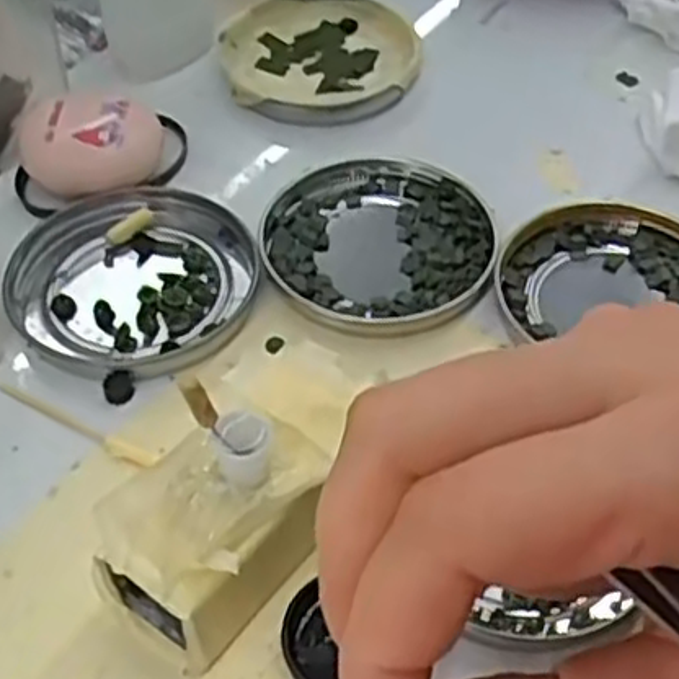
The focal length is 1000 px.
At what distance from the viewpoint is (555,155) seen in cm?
37.9

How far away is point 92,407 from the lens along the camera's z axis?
0.307 metres

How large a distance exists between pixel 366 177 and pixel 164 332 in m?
0.099

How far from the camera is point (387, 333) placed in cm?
32.0

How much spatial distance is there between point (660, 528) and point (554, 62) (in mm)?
333

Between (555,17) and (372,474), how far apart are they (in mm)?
352

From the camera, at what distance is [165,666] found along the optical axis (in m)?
0.252

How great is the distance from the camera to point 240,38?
429mm

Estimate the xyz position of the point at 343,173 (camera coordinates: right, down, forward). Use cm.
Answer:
(0.2, -6.1, 37.1)

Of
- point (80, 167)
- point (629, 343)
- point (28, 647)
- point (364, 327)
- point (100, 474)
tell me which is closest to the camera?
point (629, 343)

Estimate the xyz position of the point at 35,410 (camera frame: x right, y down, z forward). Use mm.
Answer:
(-91, 21, 306)

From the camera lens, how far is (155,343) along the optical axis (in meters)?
0.322

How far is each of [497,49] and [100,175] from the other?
0.184 m

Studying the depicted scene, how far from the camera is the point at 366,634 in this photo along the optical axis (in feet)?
0.471

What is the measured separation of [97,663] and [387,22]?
0.291m

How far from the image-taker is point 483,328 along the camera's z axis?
0.324 meters

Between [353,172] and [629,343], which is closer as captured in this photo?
[629,343]

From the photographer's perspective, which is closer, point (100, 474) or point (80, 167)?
point (100, 474)

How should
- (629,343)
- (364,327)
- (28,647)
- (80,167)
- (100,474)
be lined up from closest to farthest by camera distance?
(629,343) → (28,647) → (100,474) → (364,327) → (80,167)

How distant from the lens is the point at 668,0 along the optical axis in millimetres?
427

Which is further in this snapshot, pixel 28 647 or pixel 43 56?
pixel 43 56

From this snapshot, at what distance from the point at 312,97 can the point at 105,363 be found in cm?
14.8

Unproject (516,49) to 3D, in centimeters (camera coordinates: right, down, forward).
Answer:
(7.6, -12.4, 43.1)
